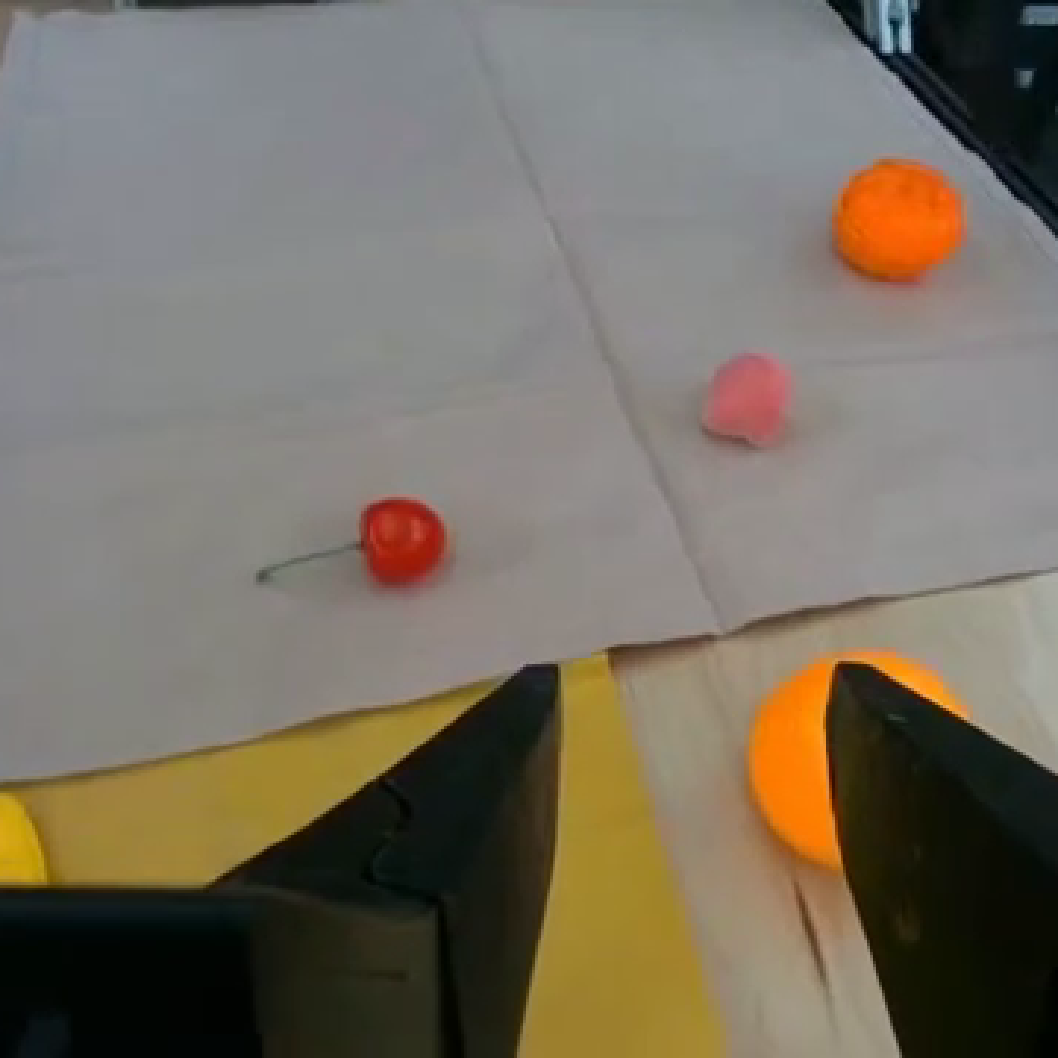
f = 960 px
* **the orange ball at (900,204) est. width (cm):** 5.0
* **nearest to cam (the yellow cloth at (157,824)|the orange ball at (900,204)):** yellow cloth
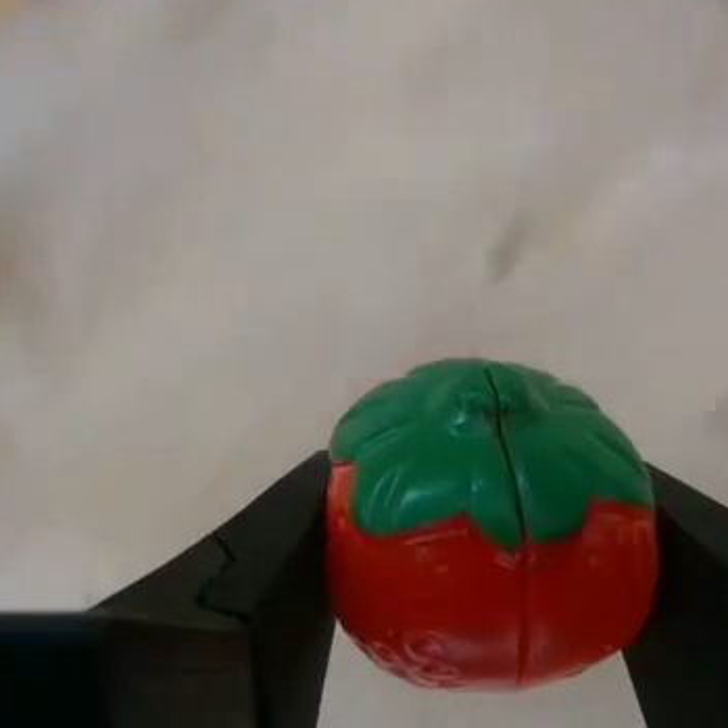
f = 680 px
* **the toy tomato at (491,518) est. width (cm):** 3.7
